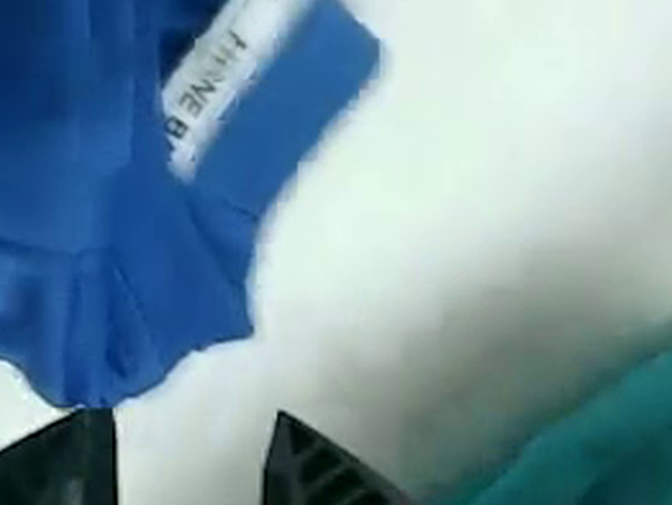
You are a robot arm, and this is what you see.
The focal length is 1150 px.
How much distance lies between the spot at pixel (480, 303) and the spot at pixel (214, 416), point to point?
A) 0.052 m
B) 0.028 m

A) 0.052 m

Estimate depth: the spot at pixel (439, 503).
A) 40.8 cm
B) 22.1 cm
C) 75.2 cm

B) 22.1 cm

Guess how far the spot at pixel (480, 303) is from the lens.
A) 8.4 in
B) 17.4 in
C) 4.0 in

A) 8.4 in

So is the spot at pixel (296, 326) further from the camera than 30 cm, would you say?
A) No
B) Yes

A) No

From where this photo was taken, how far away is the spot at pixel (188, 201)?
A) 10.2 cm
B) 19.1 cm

B) 19.1 cm

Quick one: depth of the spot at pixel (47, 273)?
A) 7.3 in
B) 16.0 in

A) 7.3 in

